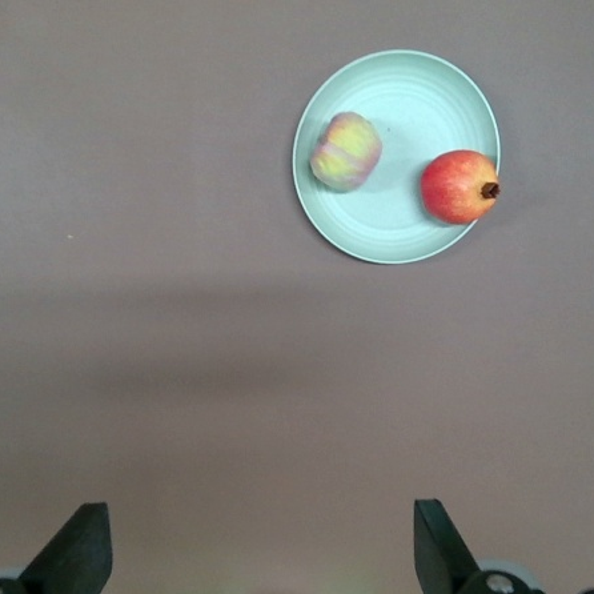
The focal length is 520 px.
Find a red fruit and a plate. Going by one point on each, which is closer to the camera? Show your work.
Red fruit: at (460, 187), depth: about 51.0 cm
Plate: at (428, 109), depth: about 56.5 cm
Compare the depths: 51.0 < 56.5
Closer: red fruit
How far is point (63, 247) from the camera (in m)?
0.628
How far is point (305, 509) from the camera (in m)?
0.682
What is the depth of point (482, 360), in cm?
62.5
